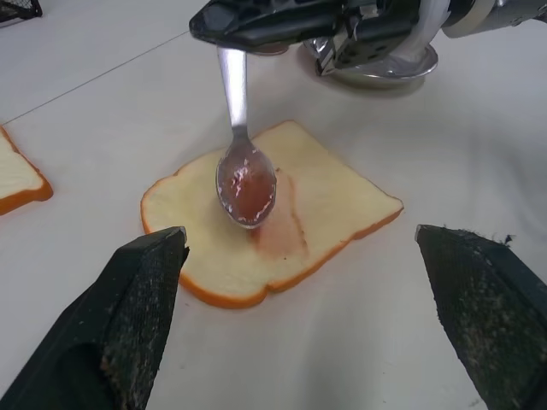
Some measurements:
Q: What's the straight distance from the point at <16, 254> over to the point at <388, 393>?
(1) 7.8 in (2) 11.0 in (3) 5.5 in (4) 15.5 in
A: (1)
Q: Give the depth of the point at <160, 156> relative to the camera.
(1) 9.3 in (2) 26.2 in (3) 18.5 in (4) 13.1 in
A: (1)
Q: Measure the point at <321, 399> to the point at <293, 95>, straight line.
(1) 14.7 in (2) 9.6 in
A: (2)
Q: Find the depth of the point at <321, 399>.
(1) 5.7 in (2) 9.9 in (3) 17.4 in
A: (1)
